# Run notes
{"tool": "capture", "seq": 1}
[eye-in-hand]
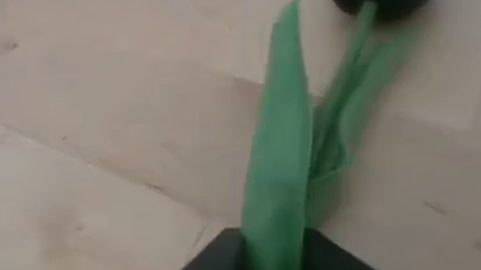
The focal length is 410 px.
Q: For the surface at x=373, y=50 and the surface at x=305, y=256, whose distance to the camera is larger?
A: the surface at x=373, y=50
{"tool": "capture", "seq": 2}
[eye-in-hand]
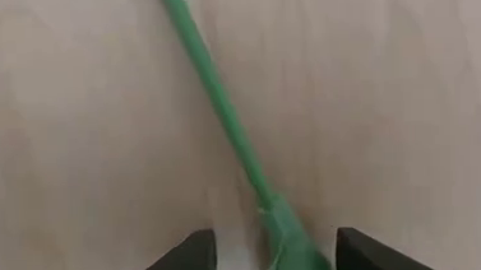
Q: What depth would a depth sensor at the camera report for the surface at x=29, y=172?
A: 9.3 centimeters
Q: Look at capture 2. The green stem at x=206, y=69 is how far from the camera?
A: 9.7 centimeters
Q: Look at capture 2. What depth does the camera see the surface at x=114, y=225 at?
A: 9.8 centimeters
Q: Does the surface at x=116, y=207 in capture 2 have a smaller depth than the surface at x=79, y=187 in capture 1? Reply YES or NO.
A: YES
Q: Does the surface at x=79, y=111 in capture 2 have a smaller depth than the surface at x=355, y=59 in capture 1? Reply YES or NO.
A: YES
